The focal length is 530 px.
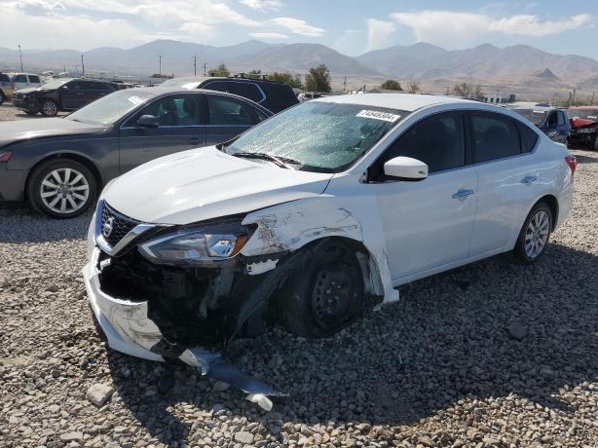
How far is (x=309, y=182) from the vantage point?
3.43 metres

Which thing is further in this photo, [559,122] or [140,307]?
[559,122]

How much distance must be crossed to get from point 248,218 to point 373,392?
1273 mm

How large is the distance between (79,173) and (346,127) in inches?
150

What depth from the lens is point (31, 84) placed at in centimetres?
3328

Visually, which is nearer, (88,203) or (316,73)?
(88,203)

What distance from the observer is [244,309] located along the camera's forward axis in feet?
10.1

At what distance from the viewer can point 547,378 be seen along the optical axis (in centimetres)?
348

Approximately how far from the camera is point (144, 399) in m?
2.99

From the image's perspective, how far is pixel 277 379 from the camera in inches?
128

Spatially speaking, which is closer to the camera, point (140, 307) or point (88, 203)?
point (140, 307)

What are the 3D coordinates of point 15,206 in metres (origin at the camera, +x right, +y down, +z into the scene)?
(-3.60, -0.22, 6.81)

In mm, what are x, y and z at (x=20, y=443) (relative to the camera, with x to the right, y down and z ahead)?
(-1362, 1076, 2627)

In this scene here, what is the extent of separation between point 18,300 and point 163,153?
10.9ft

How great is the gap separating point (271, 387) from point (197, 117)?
201 inches

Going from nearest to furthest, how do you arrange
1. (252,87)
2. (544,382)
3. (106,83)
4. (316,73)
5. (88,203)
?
(544,382)
(88,203)
(252,87)
(106,83)
(316,73)

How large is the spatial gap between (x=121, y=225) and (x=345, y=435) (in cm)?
181

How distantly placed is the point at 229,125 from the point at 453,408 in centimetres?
551

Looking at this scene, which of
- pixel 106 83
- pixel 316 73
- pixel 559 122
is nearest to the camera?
pixel 559 122

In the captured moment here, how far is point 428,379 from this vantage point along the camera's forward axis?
3.36 metres

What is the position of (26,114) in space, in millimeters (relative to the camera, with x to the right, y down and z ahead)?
(-11550, -4650, 22757)

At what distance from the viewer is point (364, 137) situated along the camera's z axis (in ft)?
12.8

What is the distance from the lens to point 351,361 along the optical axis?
11.4 ft
